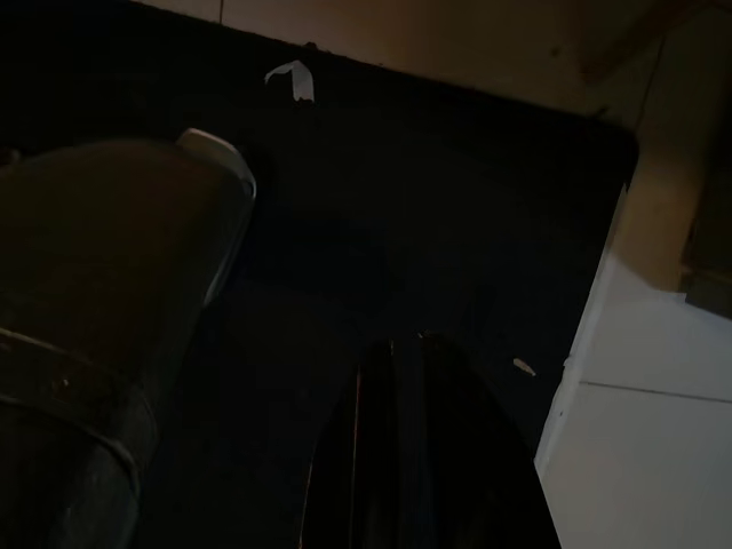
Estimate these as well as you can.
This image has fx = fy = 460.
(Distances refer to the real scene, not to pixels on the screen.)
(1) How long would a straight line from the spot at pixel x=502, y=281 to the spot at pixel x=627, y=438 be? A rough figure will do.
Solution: Just about 30 cm.
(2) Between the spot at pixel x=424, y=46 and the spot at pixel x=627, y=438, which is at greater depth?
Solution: The spot at pixel x=627, y=438 is deeper.
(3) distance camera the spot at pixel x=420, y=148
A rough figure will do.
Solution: 58 cm, roughly.
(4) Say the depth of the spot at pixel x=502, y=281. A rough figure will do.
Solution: 62 cm, roughly.
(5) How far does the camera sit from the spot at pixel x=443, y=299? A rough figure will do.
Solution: Around 62 cm.
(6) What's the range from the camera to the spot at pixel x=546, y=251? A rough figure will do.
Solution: About 61 cm from the camera.
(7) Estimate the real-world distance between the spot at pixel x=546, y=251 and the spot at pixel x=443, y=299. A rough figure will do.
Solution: Around 15 cm.
